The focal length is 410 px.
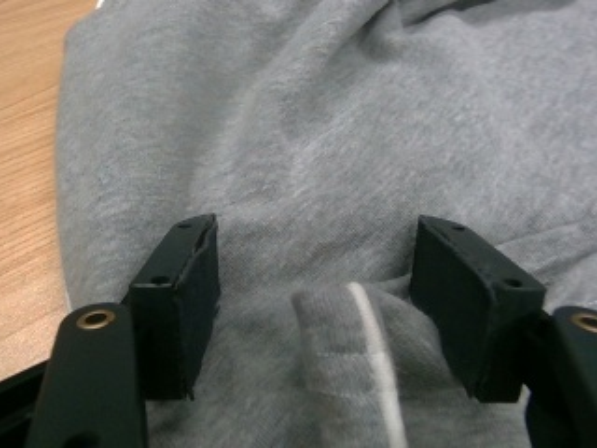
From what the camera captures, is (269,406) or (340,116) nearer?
(269,406)

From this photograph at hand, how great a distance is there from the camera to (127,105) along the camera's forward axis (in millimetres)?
107

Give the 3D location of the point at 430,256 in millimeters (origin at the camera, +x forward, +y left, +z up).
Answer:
(88, -28, -7)

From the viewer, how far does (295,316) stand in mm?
88

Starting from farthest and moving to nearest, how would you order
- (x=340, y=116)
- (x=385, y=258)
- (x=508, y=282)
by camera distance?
1. (x=340, y=116)
2. (x=385, y=258)
3. (x=508, y=282)

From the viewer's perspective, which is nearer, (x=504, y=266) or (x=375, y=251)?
(x=504, y=266)

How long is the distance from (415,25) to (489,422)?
0.142 meters

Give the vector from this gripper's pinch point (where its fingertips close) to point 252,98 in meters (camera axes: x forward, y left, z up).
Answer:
(0.008, 0.017, 0.046)

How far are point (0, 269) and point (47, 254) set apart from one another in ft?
0.042

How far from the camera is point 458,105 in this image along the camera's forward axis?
123 mm

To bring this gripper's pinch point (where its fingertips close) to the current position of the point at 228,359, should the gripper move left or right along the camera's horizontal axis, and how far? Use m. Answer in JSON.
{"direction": "left", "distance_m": 0.018}

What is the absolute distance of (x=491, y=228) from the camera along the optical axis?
0.333 ft

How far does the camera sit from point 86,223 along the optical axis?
9.2cm

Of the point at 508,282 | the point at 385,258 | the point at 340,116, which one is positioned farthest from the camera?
the point at 340,116

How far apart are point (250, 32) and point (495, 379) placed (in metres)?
0.128

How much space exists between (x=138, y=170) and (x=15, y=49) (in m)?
0.116

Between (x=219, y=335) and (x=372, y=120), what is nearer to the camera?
(x=219, y=335)

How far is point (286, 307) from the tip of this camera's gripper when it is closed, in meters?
0.028

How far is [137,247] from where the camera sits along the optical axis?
90 mm

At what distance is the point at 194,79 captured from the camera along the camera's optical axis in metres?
0.118

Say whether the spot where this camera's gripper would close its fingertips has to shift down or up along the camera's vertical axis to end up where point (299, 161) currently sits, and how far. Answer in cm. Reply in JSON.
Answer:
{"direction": "up", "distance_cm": 2.4}

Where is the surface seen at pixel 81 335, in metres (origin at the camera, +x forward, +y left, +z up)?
(0.058, 0.032, -0.017)

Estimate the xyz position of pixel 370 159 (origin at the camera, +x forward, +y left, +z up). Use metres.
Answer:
(0.108, -0.019, 0.017)

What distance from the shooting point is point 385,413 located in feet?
0.252

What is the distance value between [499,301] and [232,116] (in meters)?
0.085

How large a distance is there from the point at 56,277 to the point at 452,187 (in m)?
0.110

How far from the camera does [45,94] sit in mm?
147
